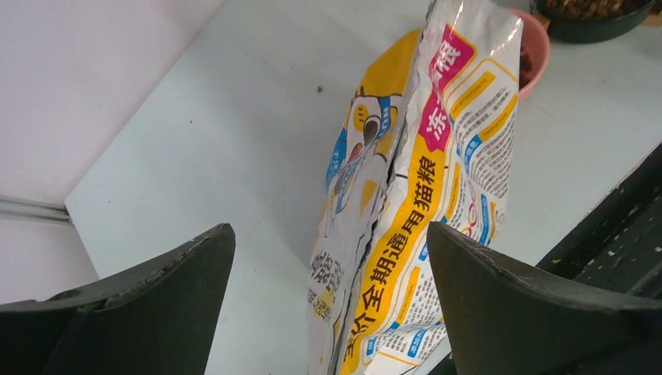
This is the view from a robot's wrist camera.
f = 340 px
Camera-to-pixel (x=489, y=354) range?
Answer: 9.1 centimeters.
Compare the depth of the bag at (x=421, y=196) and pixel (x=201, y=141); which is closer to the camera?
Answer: The bag at (x=421, y=196).
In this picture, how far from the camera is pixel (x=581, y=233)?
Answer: 36.7 centimeters.
